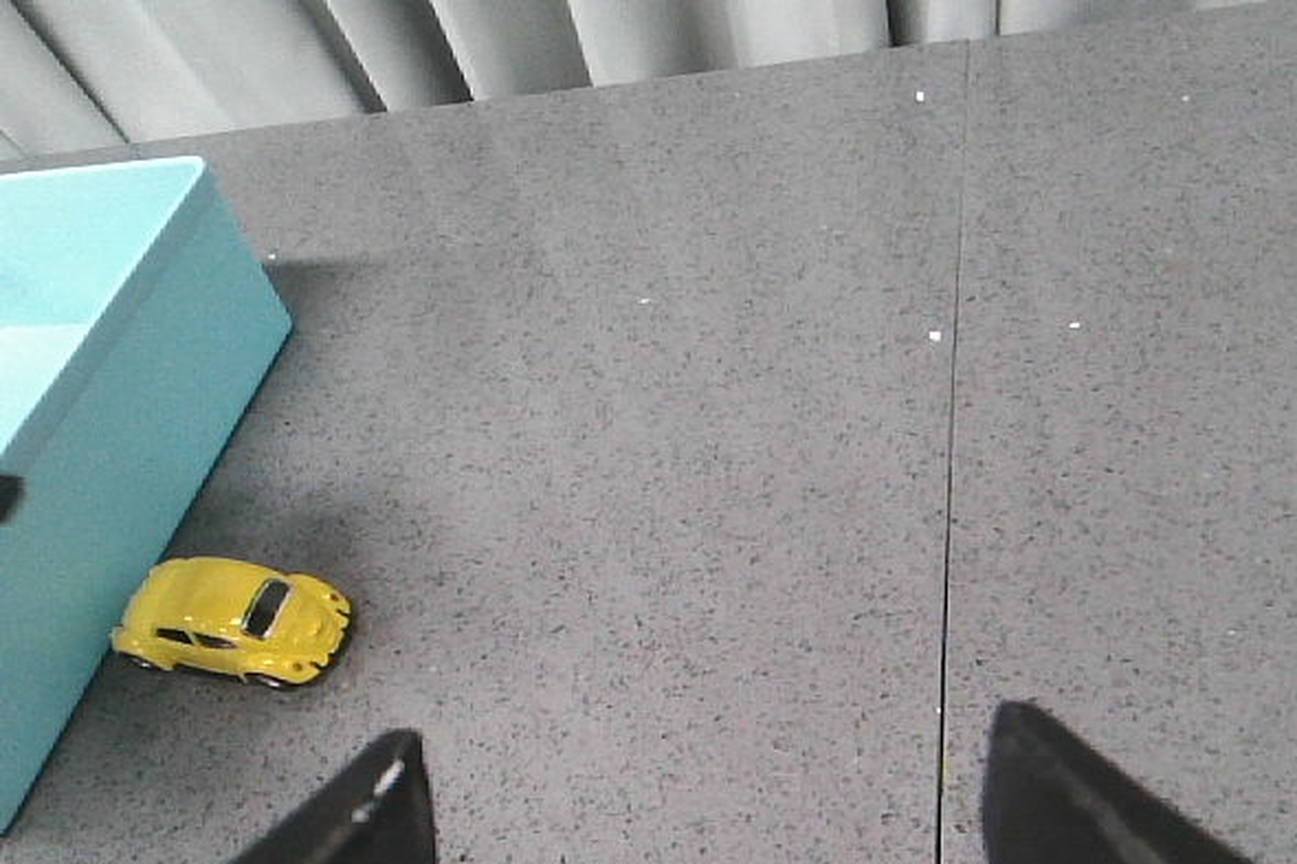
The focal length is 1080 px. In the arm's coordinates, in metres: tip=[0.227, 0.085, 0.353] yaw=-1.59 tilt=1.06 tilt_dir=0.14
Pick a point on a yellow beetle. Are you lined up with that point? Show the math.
Yellow beetle: at (247, 621)
Spot straight below the gripper: below the picture
Gap right in the picture ≈ -0.246 m
Gap up in the picture ≈ 0.185 m
Picture right, in the arm's axes = (cos(yaw), sin(yaw)) = (cos(-1.59), sin(-1.59)) = (-0.019, -1.000)
Picture up, in the arm's axes = (-sin(yaw), cos(yaw)) = (1.000, -0.019)
Move = gap right · picture right + gap up · picture up = -0.246 · (-0.019, -1.000) + 0.185 · (1.000, -0.019) = (0.190, 0.242) m
Goal = tip + move = (0.227, 0.085) + (0.190, 0.242) = (0.417, 0.327) m
Length of the move = √(0.190² + 0.242²) = 0.308 m
Lined up (within 0.02 m)? 0.308 ≥ 0.02, so no
